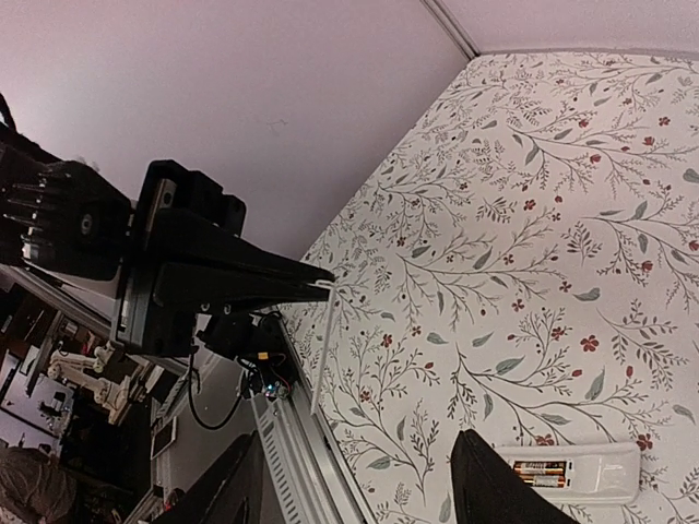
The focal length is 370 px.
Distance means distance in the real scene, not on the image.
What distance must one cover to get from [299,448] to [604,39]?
31.32 inches

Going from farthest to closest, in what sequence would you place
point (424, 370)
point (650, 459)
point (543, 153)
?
point (543, 153)
point (424, 370)
point (650, 459)

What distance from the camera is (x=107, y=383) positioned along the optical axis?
114.6 cm

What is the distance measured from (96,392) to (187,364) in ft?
2.21

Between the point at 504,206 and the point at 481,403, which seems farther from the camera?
the point at 504,206

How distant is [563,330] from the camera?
31.0cm

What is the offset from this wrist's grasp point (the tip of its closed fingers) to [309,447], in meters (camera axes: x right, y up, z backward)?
(-0.058, -0.200, -0.366)

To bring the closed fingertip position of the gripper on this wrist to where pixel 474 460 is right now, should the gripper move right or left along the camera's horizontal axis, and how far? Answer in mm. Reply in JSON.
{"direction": "right", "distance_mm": 27}

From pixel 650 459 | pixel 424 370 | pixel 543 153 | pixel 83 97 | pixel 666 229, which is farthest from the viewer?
pixel 83 97

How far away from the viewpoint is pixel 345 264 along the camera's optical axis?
2.102ft

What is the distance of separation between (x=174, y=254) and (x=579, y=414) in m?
0.32

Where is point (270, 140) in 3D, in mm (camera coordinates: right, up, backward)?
(-162, 240, -707)

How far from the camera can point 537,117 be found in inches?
19.19

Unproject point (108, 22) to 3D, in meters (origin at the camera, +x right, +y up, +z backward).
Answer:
(-0.451, 0.442, -0.491)

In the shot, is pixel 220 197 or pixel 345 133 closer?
pixel 220 197

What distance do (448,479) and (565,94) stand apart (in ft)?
1.78

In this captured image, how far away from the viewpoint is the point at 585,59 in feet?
1.53

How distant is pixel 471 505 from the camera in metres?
0.08

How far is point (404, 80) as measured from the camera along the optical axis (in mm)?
753

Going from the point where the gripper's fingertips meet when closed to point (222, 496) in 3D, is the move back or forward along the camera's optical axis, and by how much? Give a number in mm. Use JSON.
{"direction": "back", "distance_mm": 30}

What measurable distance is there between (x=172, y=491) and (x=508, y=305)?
718 millimetres

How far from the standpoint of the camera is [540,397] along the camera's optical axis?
0.956 ft

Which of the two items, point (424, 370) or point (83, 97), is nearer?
point (424, 370)

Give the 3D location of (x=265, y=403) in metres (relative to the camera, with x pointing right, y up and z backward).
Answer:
(-0.142, -0.238, -0.578)

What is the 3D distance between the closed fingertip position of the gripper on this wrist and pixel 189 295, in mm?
101

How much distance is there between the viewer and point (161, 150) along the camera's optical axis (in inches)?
24.95

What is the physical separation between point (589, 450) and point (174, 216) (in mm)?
318
